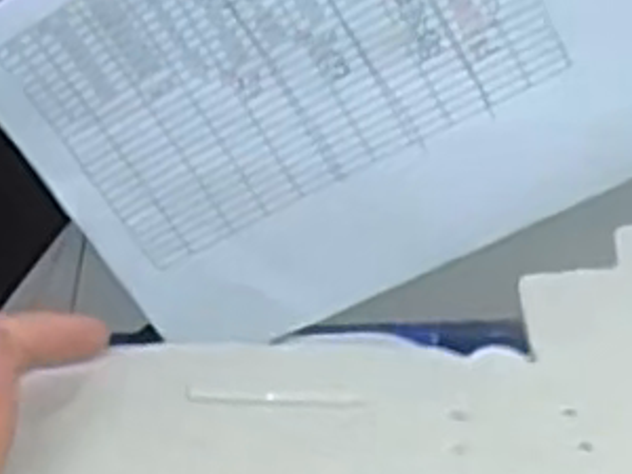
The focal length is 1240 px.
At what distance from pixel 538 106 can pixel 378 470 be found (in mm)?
263

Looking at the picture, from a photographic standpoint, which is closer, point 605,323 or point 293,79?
point 605,323

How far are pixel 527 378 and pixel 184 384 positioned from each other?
9.2 centimetres

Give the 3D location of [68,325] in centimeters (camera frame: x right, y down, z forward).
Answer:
(-6.6, 2.4, 32.7)

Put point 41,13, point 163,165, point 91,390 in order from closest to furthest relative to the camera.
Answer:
point 91,390 < point 41,13 < point 163,165

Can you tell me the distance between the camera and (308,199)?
22.00 inches

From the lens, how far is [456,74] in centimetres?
53.0

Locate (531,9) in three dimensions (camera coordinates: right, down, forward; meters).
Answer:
(0.086, -0.092, 0.516)

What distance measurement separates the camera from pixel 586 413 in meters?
0.331

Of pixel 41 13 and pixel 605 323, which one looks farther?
pixel 41 13

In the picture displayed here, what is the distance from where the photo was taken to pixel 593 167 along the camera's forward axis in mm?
557

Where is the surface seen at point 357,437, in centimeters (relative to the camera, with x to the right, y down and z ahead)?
(1.0, 5.2, 32.6)

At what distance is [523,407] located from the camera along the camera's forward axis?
334mm

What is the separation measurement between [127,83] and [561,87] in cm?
18.2

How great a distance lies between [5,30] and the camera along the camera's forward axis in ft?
1.624

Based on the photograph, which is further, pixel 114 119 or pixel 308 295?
pixel 308 295

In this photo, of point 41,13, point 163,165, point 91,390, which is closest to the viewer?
point 91,390

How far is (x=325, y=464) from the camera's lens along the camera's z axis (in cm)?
31.8

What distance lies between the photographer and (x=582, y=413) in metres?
0.331

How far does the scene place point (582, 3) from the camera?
51.4 cm

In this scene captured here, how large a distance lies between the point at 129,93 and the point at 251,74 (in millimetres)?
53

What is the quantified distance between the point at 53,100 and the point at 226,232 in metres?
0.102

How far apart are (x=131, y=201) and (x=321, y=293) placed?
10.0cm
